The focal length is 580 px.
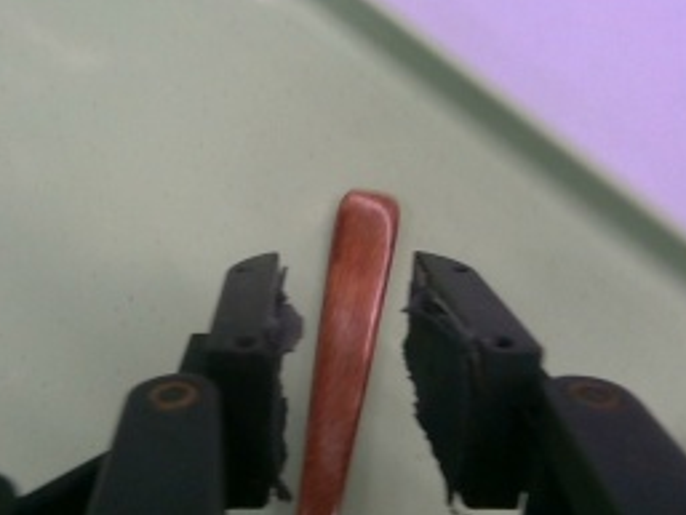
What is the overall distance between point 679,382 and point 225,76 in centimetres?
14.5

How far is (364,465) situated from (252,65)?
0.114m

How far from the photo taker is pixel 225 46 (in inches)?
6.60

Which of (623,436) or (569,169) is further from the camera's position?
(569,169)

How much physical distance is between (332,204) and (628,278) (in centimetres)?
7.9

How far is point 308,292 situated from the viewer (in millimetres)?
154

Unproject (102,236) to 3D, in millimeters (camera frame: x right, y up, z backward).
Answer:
(-67, 6, -157)

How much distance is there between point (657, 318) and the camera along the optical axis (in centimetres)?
15.4

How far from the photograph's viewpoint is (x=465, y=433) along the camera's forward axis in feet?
0.244

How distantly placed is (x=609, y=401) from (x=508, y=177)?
99 millimetres

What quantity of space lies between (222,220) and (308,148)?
0.102 ft

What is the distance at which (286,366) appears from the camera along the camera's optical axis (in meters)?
0.150

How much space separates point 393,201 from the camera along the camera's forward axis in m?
0.159

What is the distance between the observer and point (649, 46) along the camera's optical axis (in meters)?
0.172

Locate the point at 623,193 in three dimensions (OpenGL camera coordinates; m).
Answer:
(0.070, 0.016, -0.151)

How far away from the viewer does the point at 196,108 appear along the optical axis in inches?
6.46

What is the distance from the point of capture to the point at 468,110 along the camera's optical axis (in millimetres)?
161

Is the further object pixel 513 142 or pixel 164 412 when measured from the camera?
pixel 513 142

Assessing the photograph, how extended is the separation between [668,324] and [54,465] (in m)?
0.162

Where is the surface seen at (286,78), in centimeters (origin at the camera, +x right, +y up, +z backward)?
(-1.6, 5.1, -16.6)

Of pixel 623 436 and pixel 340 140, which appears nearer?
pixel 623 436
